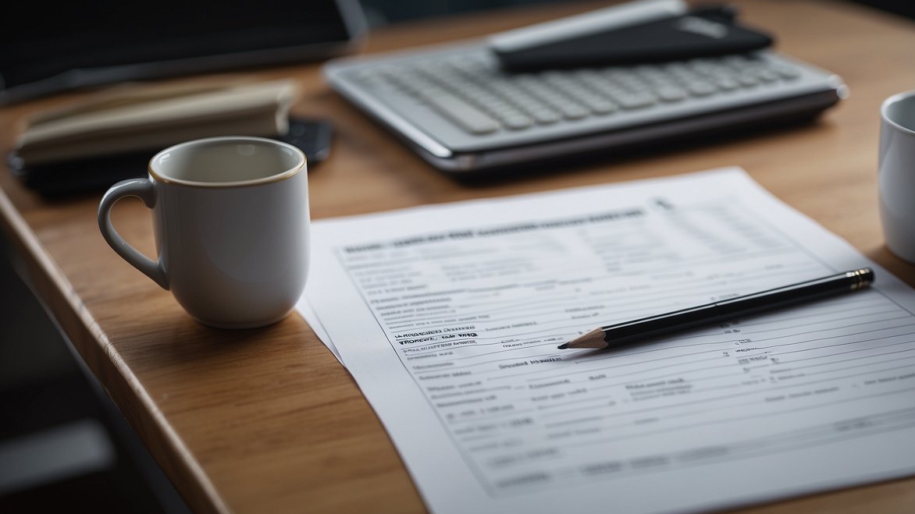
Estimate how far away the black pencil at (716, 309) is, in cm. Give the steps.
Edges: (557, 347), (874, 275)
Actual size across the line of sight ~ 17.9 cm
Size in the image = sqrt((874 - 557)**2 + (347 - 275)**2) = 325 px
Focal length ~ 870 px
Distance from the camera = focal length * actual size / size in the image = 870 * 17.9 / 325 = 47.9 cm
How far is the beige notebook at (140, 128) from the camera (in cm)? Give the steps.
Edges: (15, 140), (292, 107)
Actual size across the line of sight ~ 21.7 cm
Size in the image = sqrt((292 - 15)**2 + (140 - 107)**2) = 279 px
Distance from the camera = focal length * actual size / size in the image = 870 * 21.7 / 279 = 67.7 cm
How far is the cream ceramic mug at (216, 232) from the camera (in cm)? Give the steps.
Edges: (97, 224), (310, 224)
Actual size across the line of sight ~ 11.1 cm
Size in the image = 310 - 97 = 213 px
Distance from the camera = focal length * actual size / size in the image = 870 * 11.1 / 213 = 45.3 cm
